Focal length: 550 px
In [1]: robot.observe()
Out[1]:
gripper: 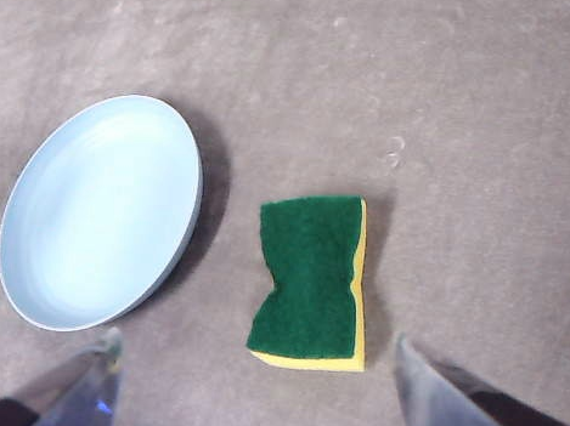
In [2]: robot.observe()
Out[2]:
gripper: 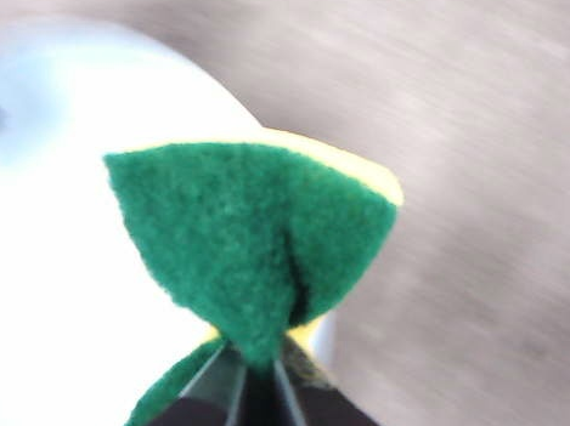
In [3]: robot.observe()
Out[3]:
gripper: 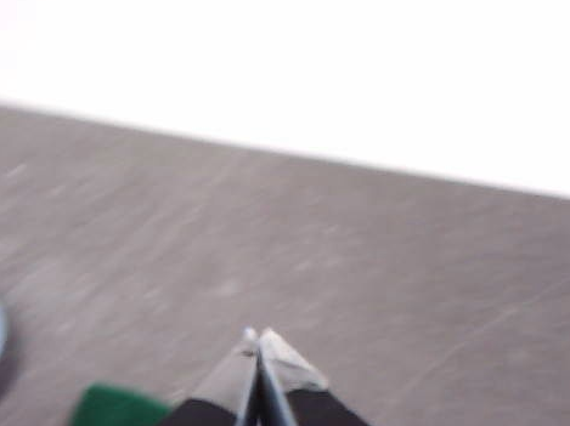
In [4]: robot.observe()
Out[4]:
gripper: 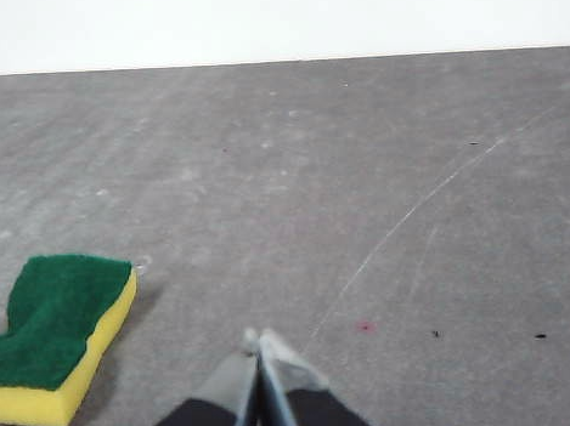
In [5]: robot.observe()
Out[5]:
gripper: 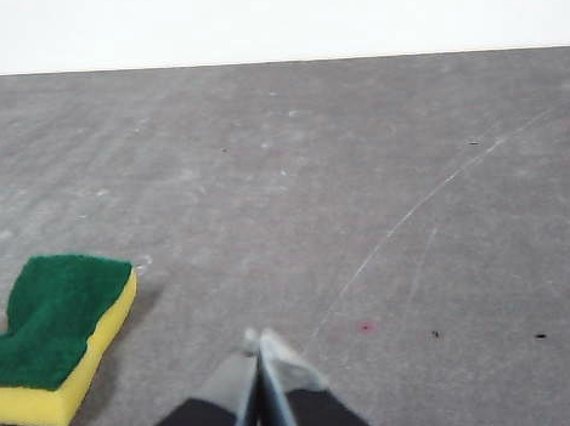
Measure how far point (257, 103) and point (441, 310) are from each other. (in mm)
388 millimetres

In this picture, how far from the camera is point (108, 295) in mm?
303 millimetres

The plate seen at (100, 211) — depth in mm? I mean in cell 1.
453 millimetres

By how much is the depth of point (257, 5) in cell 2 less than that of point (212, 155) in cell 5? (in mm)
174 millimetres

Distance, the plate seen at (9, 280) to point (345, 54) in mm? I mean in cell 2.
223 millimetres

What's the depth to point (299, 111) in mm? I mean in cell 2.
318 millimetres

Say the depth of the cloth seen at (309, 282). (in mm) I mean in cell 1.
316 millimetres

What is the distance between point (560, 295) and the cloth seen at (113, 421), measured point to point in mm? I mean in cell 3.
463 millimetres

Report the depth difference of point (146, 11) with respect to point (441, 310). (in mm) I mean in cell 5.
441 millimetres

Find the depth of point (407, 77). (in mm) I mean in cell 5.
674 millimetres

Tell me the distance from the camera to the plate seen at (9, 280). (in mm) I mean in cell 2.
259 millimetres

